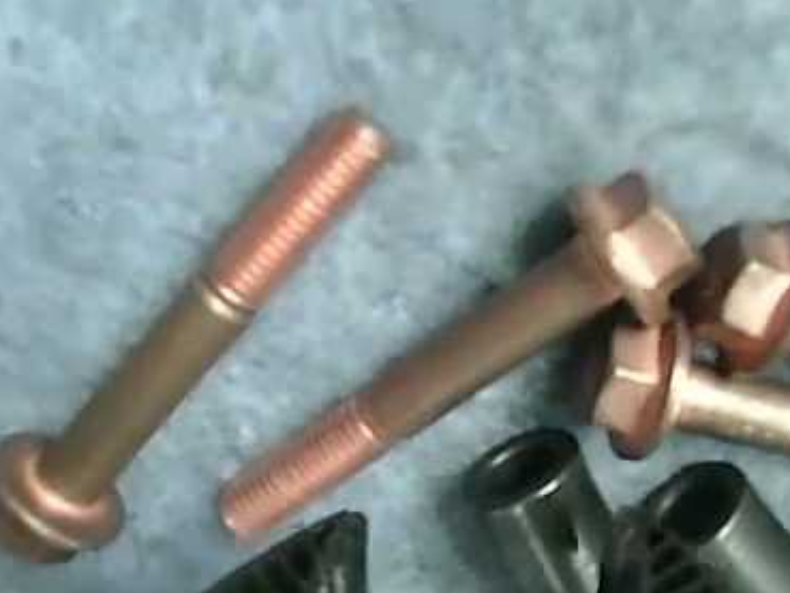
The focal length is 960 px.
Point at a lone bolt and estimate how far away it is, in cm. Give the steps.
Location: (183, 339)
Opposite edges: (3, 545), (385, 160)
Apparent size = sqrt((385 - 3)**2 + (545 - 160)**2) = 542 px
Physical size ~ 7.3 cm
Distance from the camera = focal length * physical size / apparent size = 960 * 7.3 / 542 = 12.9 cm
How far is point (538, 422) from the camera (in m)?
0.139
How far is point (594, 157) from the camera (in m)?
0.124
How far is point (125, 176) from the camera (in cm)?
12.5
